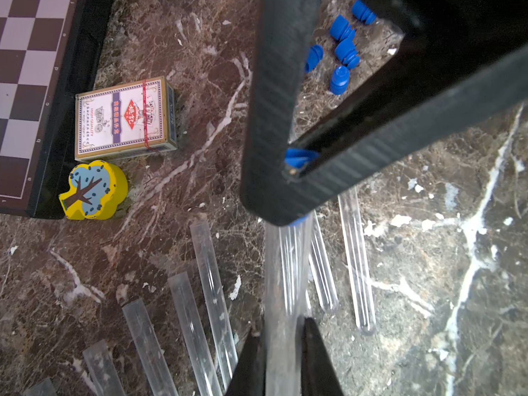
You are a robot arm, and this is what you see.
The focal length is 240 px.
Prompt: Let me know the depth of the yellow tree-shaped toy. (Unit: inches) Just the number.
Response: 8.2

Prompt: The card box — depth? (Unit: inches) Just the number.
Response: 8.3

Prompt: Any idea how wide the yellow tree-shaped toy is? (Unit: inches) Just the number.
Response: 2.0

